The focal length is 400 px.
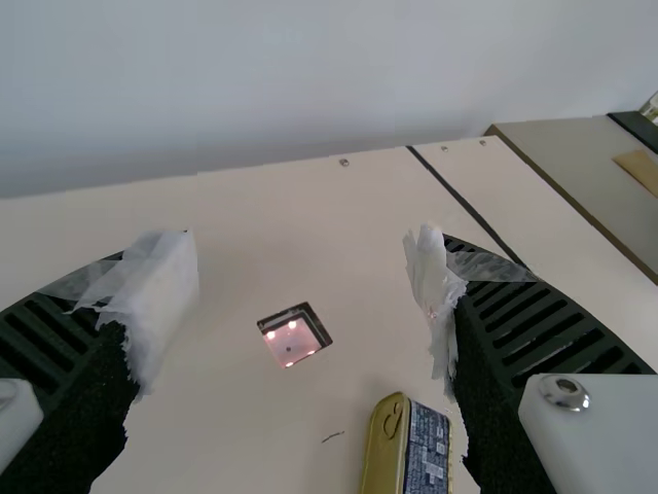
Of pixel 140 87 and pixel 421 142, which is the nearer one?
pixel 140 87

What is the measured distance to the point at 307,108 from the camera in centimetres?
56.4

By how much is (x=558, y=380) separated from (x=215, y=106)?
484 millimetres

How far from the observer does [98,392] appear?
0.270 feet

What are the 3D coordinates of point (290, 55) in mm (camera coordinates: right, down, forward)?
(-46, -223, 480)

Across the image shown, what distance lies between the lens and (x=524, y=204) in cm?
66.7

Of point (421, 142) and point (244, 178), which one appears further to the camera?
point (421, 142)

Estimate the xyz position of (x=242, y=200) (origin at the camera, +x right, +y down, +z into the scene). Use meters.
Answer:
(-0.098, -0.045, 0.453)

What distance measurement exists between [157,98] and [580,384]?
46.4 centimetres

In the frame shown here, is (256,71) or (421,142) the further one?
(421,142)

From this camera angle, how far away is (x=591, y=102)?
1.005 metres

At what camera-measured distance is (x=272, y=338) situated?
1.205ft

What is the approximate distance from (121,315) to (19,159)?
410 mm

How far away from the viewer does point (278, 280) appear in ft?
1.341

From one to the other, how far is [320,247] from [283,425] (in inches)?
7.75

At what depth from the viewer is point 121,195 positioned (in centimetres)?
39.3

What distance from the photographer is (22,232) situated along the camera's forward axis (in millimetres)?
332
